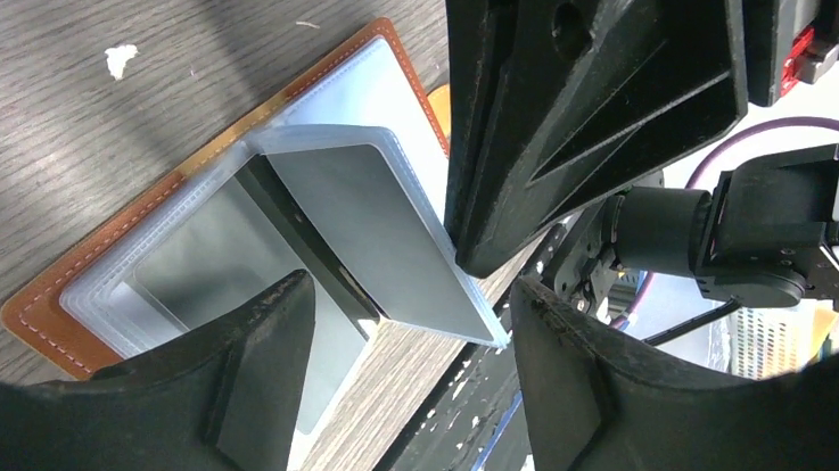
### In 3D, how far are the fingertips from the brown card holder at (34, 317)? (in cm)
My estimate: 9.8 cm.

